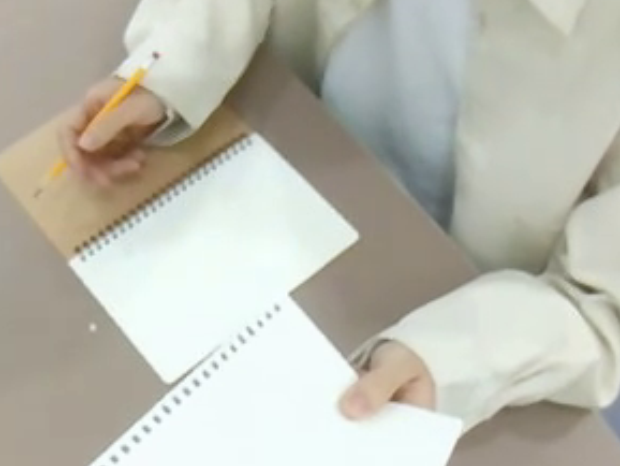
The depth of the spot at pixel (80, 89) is 0.730 m.
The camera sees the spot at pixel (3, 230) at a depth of 0.650 m.
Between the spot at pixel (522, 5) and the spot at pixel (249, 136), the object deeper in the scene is the spot at pixel (249, 136).
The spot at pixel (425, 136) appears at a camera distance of 0.697 m.
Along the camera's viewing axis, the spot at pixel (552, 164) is 0.579 m out.
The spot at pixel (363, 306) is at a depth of 0.641 m.
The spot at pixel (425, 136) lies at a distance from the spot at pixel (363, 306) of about 0.169 m.
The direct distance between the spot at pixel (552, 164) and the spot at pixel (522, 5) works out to 0.122 m.
